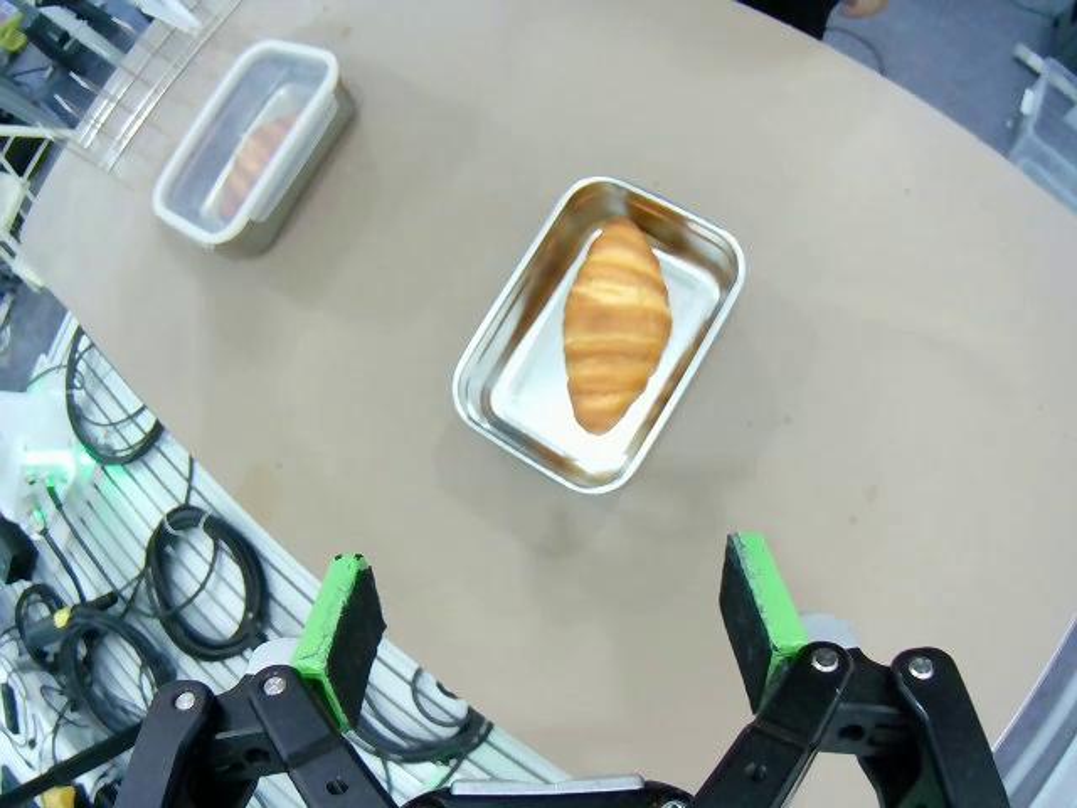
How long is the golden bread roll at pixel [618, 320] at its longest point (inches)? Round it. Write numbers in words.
Five inches

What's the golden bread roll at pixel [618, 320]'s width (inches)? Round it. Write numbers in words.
Three inches

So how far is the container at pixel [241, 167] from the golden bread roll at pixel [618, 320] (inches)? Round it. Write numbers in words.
Fourteen inches

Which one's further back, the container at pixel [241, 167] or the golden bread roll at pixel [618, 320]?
The container

